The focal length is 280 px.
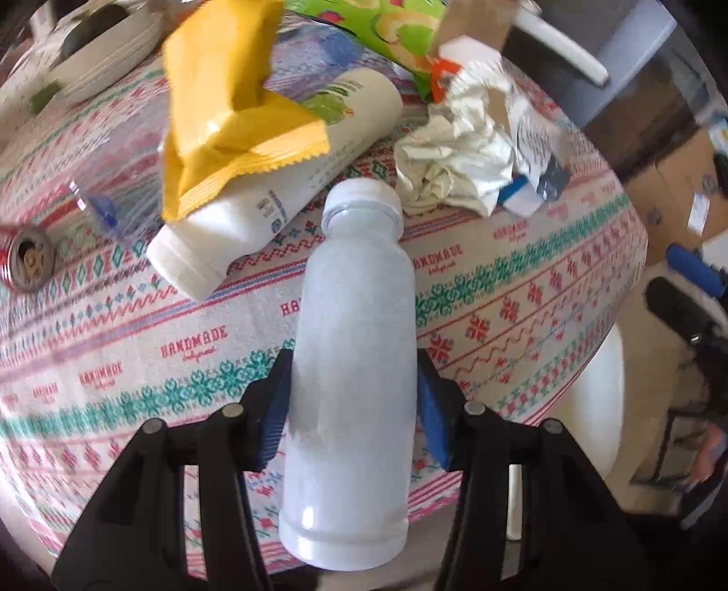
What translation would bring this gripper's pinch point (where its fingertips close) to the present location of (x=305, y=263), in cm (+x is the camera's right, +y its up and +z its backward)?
(-2.3, 4.6, -0.7)

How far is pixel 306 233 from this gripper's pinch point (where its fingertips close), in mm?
67

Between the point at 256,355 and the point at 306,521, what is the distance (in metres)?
0.077

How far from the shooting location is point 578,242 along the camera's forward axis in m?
0.174

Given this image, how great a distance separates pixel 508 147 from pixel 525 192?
5.8 cm

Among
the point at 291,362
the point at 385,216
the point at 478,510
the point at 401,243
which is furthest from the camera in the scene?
the point at 401,243

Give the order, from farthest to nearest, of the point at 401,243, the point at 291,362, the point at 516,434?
the point at 401,243
the point at 291,362
the point at 516,434

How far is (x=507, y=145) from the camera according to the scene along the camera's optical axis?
0.123 metres

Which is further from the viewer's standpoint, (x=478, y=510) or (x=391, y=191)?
(x=391, y=191)

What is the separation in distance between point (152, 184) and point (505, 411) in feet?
0.828

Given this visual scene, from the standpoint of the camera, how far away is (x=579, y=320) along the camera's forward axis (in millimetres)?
154

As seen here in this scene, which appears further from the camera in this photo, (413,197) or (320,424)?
(413,197)

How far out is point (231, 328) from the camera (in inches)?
4.81

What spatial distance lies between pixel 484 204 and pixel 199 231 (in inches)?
5.93

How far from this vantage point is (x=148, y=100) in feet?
0.501

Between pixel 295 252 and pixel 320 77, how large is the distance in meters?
0.157

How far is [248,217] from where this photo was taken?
0.102 meters

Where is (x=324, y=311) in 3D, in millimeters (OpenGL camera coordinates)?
(-9, -8, -94)

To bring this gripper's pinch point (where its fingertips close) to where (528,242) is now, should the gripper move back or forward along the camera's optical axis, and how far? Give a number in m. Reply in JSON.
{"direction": "forward", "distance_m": 0.033}

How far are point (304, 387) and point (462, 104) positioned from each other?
146 millimetres

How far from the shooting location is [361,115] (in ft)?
0.397

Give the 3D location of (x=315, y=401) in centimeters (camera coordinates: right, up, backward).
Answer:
(-1.1, -3.5, -8.1)

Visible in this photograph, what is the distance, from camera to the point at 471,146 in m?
0.123

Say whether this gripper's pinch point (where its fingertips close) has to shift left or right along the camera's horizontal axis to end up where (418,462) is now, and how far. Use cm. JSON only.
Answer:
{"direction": "right", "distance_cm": 3.4}

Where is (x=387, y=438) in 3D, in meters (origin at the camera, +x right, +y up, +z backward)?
(0.011, -0.047, -0.077)

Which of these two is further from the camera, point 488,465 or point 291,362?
point 291,362

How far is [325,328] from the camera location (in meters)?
0.090
